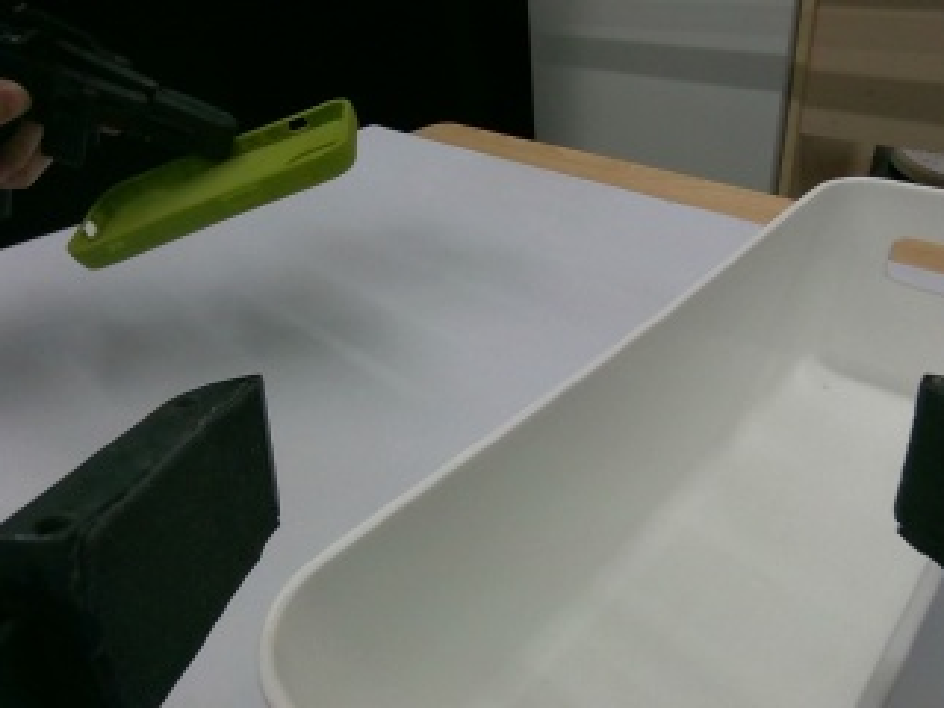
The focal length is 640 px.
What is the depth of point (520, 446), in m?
0.167
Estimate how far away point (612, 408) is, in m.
0.193
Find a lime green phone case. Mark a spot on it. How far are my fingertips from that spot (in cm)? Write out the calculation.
Where the fingertips would meet: at (577, 390), depth ≈ 11.2 cm
Lime green phone case: at (290, 154), depth ≈ 32.9 cm
Forward = object depth - fingertip depth = 32.9 - 11.2 = 21.7 cm
Right of the fingertips ≈ -13.0 cm
Down from the fingertips ≈ -10.8 cm
Straight-line distance = √(forward² + right² + down²) = √(21.7² + (-13.0)² + (-10.8)²) = 27.5 cm
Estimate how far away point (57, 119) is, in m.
0.310
